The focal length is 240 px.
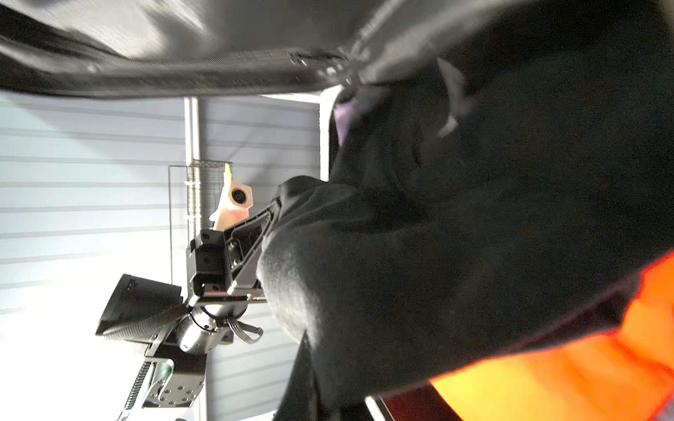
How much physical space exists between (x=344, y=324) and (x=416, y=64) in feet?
0.643

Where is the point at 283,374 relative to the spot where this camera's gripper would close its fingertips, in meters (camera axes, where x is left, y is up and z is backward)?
(0.139, -0.488, -0.706)

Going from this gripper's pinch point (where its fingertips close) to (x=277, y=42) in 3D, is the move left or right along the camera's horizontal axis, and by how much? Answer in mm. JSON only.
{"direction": "left", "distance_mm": 42}

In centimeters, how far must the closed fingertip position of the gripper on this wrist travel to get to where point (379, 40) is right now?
21.5

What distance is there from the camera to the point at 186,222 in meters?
0.679

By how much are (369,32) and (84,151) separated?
0.757 metres

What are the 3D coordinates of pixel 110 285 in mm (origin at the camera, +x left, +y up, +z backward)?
(572, -202, -630)

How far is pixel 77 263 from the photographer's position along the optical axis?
60.6 centimetres

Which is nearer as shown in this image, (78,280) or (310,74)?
(310,74)

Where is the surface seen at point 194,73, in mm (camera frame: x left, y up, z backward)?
(132, 125, -240)

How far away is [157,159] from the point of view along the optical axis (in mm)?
650

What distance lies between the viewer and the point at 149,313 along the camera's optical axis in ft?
0.778

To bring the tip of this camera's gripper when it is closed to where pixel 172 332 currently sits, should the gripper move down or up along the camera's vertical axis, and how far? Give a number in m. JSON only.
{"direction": "down", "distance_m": 0.084}

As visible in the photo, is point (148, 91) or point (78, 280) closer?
point (148, 91)

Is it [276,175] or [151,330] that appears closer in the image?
[151,330]

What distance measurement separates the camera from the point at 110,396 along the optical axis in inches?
25.33

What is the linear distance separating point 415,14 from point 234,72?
0.600ft

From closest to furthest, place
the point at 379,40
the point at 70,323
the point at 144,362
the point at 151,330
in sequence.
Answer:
the point at 379,40, the point at 151,330, the point at 144,362, the point at 70,323

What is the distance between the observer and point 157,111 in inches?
25.36

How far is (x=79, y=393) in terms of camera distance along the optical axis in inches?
24.44

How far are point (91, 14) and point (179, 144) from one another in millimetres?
563

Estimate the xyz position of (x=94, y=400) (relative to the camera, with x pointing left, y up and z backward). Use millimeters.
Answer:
(617, -493, -633)

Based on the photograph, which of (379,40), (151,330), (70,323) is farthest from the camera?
(70,323)

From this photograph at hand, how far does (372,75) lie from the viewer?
0.740 feet

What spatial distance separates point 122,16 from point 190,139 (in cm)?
55.0

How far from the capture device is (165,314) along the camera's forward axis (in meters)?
0.242

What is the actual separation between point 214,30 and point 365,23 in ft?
0.408
